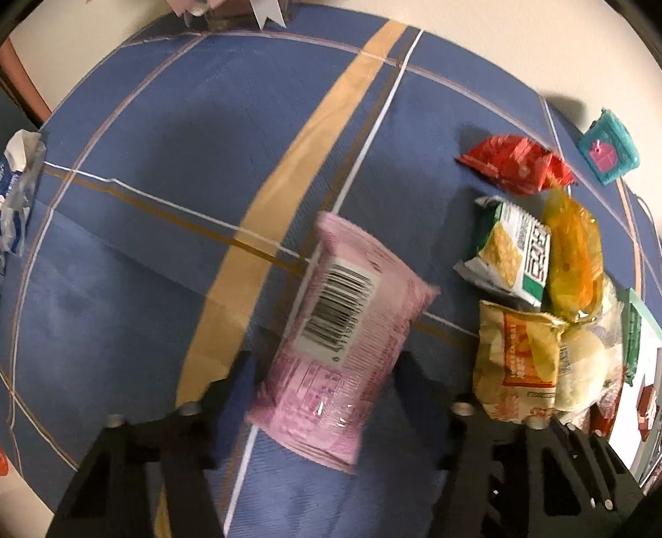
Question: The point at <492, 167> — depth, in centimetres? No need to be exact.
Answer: 16

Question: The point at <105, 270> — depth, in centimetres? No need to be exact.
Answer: 13

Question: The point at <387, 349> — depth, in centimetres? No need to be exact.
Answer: 10

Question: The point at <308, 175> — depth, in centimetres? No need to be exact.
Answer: 16

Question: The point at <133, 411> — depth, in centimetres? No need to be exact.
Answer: 11

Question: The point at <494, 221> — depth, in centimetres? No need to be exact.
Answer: 13

